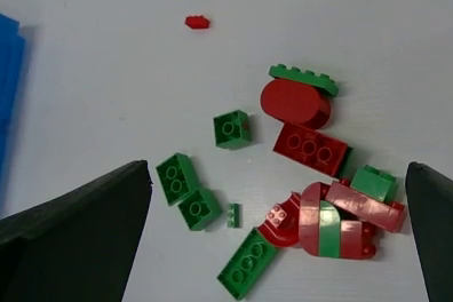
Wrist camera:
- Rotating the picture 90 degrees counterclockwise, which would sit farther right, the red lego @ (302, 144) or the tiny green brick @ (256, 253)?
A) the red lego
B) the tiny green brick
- B
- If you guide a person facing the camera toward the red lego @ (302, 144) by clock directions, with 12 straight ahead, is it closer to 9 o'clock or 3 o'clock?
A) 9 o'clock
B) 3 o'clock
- A
